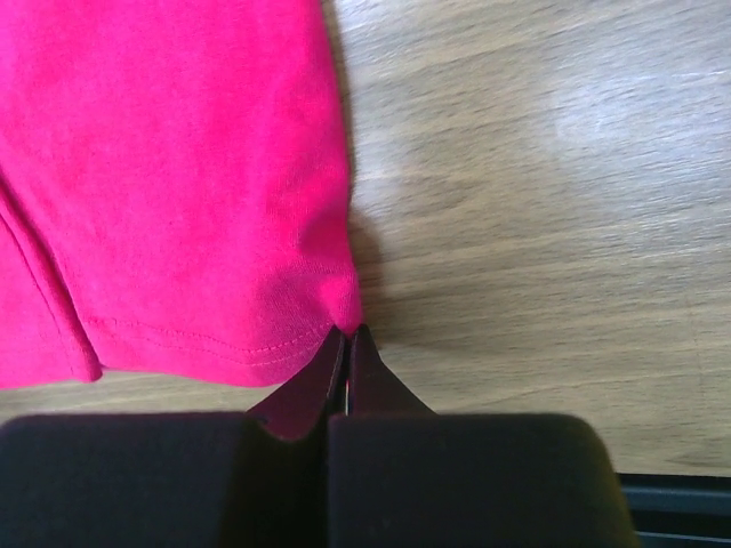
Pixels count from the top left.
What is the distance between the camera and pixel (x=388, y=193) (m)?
0.124 m
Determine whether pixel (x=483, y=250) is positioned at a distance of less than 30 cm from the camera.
Yes
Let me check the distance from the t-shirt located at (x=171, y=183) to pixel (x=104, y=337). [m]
0.079 m
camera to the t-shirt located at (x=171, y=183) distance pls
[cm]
13.3 cm
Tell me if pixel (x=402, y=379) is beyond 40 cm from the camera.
No
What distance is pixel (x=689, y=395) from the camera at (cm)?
13.3 cm
